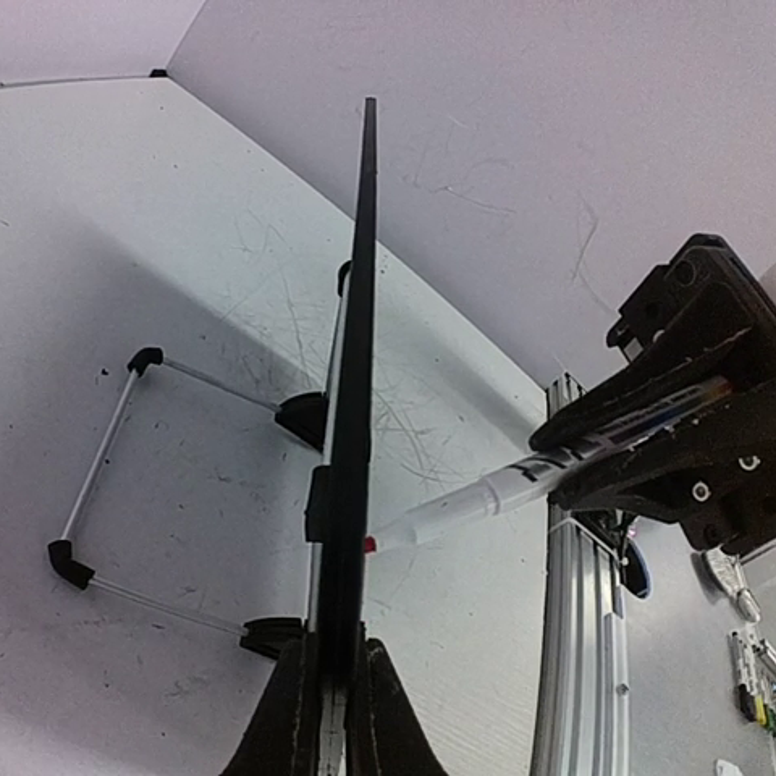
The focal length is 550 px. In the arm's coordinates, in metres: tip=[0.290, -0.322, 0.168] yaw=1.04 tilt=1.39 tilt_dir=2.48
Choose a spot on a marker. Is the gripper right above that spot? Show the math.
Marker: at (526, 480)
Where the gripper would land: (120, 762)
Gap right in the picture ≈ 0.033 m
Gap up in the picture ≈ 0.039 m
Picture right, in the arm's axes = (cos(yaw), sin(yaw)) = (cos(1.04), sin(1.04)) = (0.506, 0.862)
Picture up, in the arm's axes = (-sin(yaw), cos(yaw)) = (-0.862, 0.506)
Move = gap right * picture right + gap up * picture up = 0.033 * (0.506, 0.862) + 0.039 * (-0.862, 0.506) = (-0.017, 0.048) m
New position = tip + move = (0.290, -0.322) + (-0.017, 0.048) = (0.273, -0.274) m
Length of the move = sqrt((-0.017)^2 + 0.048^2) = 0.051 m
Lined up (within 0.02 m)? 0.051 >= 0.02, so no
